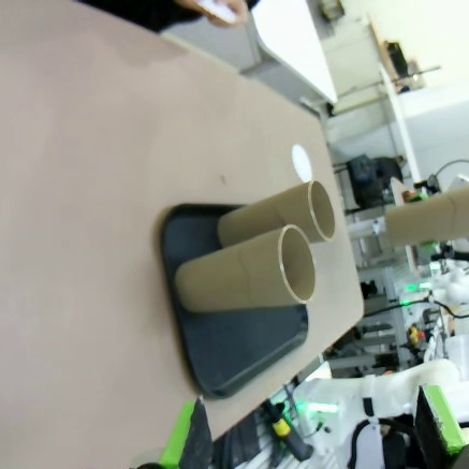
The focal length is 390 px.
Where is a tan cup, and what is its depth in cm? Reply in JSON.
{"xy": [266, 270], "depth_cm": 39.2}
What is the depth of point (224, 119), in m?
0.65
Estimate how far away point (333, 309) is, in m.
0.90
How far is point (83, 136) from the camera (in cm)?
37.8
